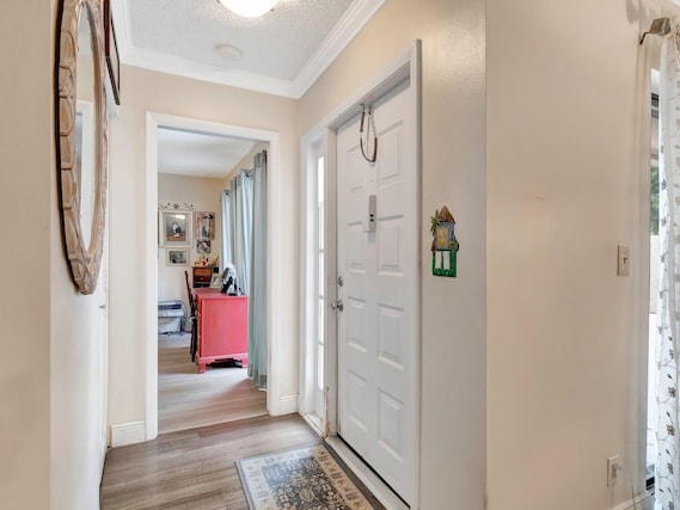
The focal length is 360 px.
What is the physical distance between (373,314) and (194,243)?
515 centimetres

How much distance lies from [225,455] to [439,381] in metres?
1.54

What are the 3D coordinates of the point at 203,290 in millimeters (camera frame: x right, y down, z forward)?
(-1843, 486, 4903)

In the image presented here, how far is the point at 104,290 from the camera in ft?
6.76

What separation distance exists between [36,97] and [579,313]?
1795mm

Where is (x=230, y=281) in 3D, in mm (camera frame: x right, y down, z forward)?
(-1322, 317, 4354)

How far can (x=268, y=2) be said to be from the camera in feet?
5.70

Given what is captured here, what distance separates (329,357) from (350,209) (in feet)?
3.31

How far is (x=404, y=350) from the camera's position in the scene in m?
1.73

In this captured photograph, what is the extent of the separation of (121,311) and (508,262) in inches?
91.8

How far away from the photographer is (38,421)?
27.7 inches

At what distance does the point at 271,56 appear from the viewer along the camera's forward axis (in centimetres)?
244

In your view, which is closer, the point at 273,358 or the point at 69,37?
the point at 69,37

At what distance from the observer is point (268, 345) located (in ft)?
9.26

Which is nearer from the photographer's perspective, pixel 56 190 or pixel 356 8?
pixel 56 190

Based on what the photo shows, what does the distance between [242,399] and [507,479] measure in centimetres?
239

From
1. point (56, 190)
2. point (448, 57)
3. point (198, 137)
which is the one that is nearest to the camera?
point (56, 190)

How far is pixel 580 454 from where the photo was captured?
143 cm

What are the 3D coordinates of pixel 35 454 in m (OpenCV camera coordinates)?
(-0.58, 0.38, 0.70)

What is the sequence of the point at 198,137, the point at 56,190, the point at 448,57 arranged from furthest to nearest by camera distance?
the point at 198,137 > the point at 448,57 > the point at 56,190

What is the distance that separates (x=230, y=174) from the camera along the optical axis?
6.06 m

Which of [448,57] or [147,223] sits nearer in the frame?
[448,57]

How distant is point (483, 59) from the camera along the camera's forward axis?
47.9 inches
